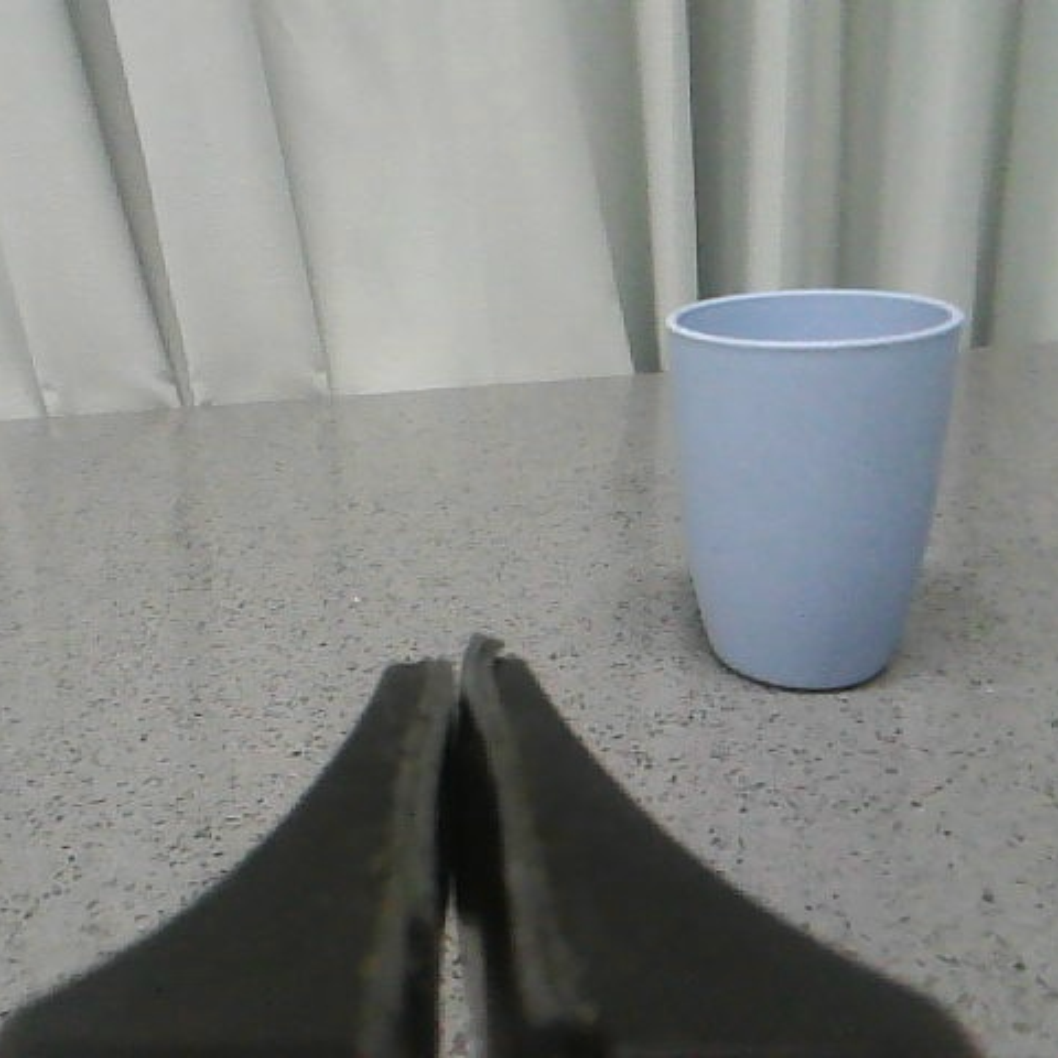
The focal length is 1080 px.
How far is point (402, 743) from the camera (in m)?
0.098
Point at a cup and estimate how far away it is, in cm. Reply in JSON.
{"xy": [812, 395], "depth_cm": 27.2}
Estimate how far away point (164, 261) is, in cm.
65.4
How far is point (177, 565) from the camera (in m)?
0.440
